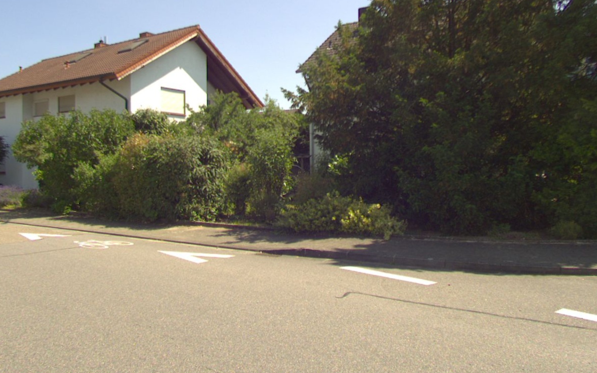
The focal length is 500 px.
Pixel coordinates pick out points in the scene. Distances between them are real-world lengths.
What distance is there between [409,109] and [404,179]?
155 cm

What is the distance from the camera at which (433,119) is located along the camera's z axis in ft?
34.4

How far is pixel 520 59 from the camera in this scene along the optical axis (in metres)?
10.2

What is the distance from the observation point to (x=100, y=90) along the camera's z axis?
22938mm

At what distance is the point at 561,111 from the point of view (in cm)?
1076

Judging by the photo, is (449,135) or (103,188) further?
(103,188)

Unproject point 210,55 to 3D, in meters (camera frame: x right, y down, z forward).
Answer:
(-4.78, -6.90, 26.29)

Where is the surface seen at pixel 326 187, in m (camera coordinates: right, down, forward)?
(0.61, 0.02, 11.19)

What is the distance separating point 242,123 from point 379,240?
15.5m

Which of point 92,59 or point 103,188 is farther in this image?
point 92,59

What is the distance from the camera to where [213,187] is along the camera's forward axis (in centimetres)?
1321

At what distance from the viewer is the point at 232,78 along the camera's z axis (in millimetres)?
27350

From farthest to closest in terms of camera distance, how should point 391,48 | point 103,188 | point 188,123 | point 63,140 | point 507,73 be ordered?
point 188,123 → point 63,140 → point 103,188 → point 391,48 → point 507,73

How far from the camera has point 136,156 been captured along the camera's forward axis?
13.5 meters

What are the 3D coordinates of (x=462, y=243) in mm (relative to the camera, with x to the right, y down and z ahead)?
(2975, 992, 9399)

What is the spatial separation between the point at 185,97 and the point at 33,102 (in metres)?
8.57

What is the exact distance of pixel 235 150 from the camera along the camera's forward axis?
74.8ft

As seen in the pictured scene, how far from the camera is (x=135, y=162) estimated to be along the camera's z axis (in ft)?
43.9

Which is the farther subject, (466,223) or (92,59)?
(92,59)

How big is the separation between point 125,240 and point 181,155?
281cm

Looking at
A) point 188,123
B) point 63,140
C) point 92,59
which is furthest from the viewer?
point 92,59

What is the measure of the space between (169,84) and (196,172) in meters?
12.9

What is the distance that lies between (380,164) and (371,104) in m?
2.37
